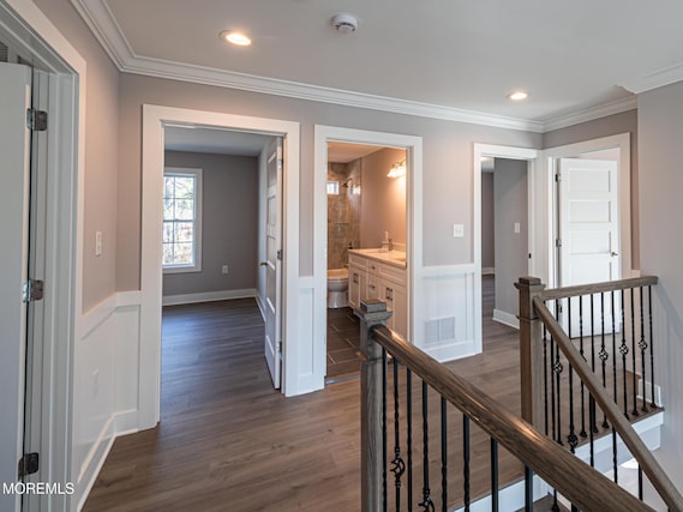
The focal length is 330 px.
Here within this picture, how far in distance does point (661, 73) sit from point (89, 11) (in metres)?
3.61

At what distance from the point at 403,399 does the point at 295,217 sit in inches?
64.7

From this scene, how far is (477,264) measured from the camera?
338 centimetres

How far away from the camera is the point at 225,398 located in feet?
8.25

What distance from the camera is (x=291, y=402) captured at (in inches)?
98.0

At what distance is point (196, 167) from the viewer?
5.52m

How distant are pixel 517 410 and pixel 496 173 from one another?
3.17m

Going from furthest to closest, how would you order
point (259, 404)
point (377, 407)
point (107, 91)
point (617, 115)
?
1. point (617, 115)
2. point (259, 404)
3. point (107, 91)
4. point (377, 407)

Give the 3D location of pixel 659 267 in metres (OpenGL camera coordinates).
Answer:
(2.39, -0.09, -2.50)

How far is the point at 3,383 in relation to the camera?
131 cm

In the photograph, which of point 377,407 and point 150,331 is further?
point 150,331

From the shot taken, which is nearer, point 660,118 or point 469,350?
point 660,118

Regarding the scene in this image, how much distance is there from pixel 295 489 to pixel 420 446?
770mm

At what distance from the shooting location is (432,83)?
2.59 metres

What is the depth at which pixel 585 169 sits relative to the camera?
3617 millimetres

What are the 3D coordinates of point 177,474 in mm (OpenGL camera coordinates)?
(-885, -1176, -1767)

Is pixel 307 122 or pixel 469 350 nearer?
pixel 307 122

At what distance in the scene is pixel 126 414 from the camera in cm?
213

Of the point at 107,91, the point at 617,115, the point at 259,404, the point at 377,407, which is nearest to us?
the point at 377,407

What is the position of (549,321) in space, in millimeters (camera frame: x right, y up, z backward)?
(1138, -362, -1819)

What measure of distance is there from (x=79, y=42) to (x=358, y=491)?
259cm

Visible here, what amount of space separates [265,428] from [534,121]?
3.86 meters

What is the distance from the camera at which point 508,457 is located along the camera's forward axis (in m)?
1.96
